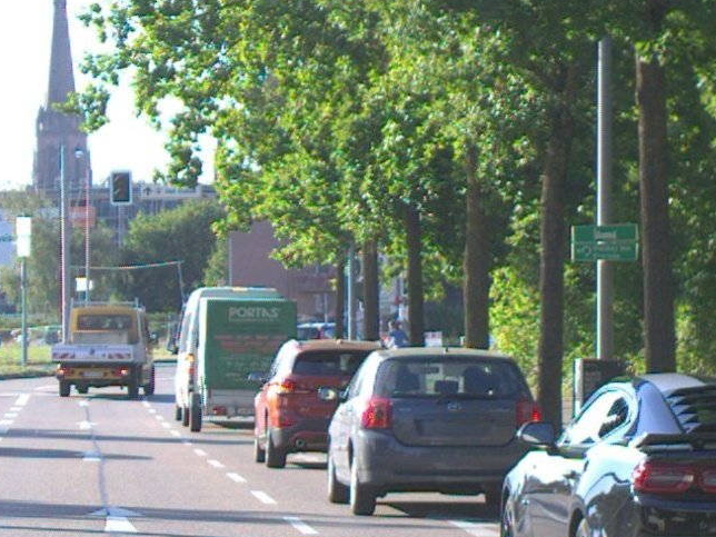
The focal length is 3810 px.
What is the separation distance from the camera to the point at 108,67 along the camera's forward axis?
62.7 m

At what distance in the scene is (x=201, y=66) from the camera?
58035mm

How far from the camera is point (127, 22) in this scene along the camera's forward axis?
5864 centimetres

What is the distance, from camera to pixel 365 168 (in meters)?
69.5

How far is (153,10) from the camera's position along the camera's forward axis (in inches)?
2286

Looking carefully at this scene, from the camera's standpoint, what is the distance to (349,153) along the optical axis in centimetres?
6979

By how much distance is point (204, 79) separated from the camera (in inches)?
2316

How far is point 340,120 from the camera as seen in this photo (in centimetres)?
6925
